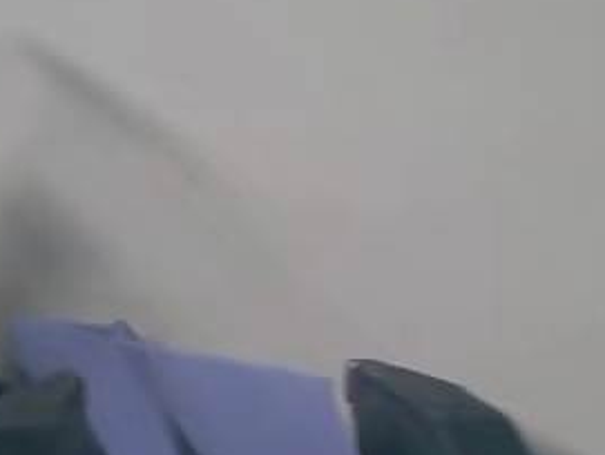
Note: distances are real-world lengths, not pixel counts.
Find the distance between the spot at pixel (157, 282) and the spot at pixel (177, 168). Roughly 1.1 in.
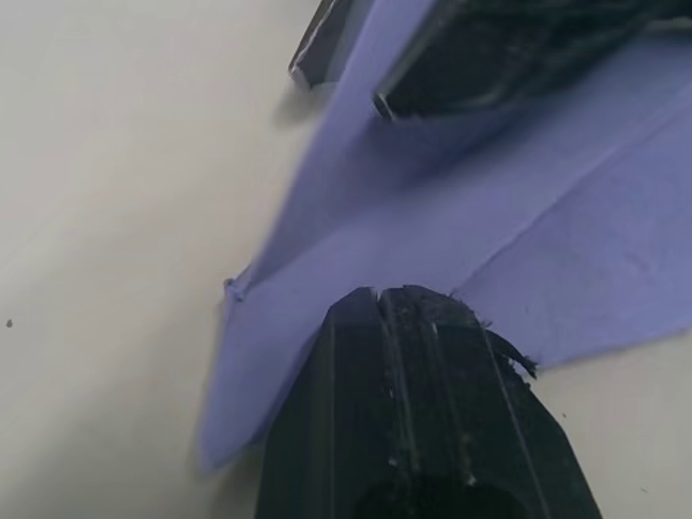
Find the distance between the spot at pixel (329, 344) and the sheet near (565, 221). Roughly 2.4 in.
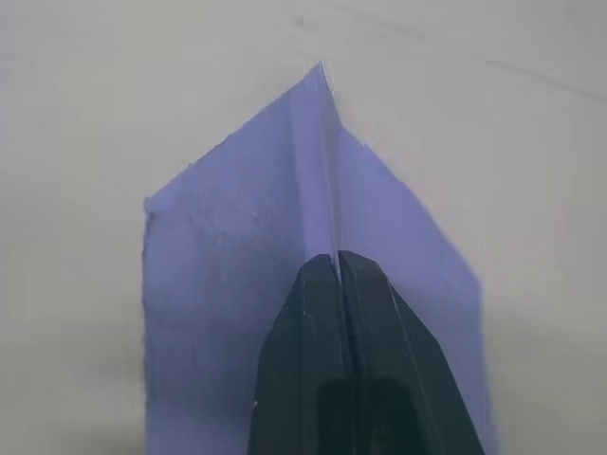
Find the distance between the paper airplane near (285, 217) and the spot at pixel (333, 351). Roughly 2.0 in.
